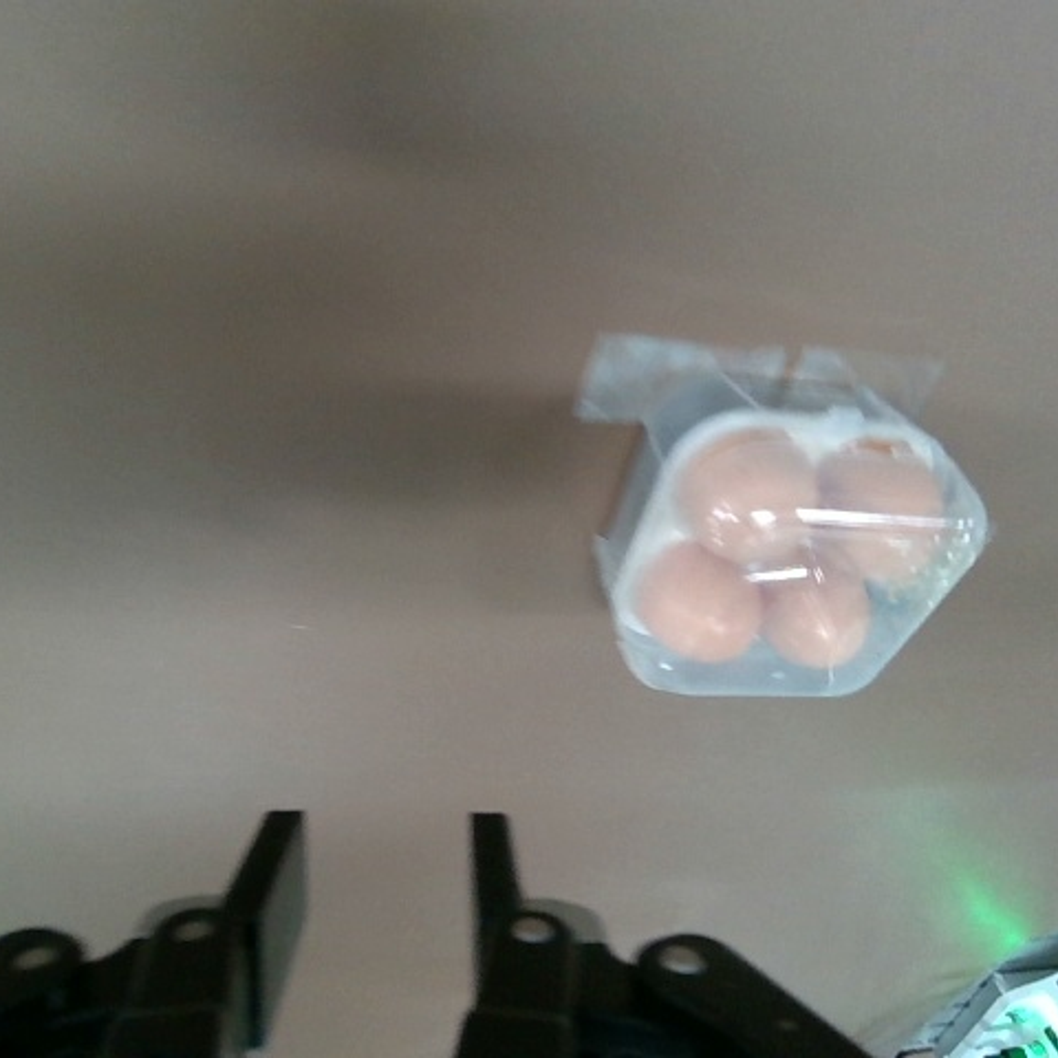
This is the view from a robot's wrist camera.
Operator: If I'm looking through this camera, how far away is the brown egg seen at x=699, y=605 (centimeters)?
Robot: 28.9
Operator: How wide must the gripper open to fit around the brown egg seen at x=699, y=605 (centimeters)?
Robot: 4.3
